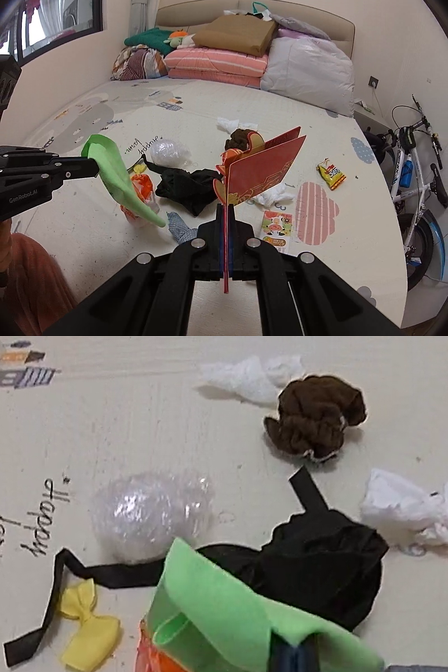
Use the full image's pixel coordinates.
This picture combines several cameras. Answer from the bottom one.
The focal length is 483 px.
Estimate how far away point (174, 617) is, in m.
0.143
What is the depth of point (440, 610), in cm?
34.5
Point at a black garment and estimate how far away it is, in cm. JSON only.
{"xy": [331, 567], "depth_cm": 27.6}
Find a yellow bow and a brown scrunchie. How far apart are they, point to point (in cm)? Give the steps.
Yellow bow: pixel (92, 634), depth: about 29.5 cm
Brown scrunchie: pixel (319, 417), depth: about 40.3 cm
Offset across the image: about 22.6 cm
Depth offset = 40.3 - 29.5 = 10.8 cm
Straight-line distance = sqrt(offset across the image^2 + depth offset^2) = sqrt(22.6^2 + 10.8^2) = 25.0 cm
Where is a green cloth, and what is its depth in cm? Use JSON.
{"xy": [260, 614], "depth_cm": 12.7}
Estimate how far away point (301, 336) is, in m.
0.591
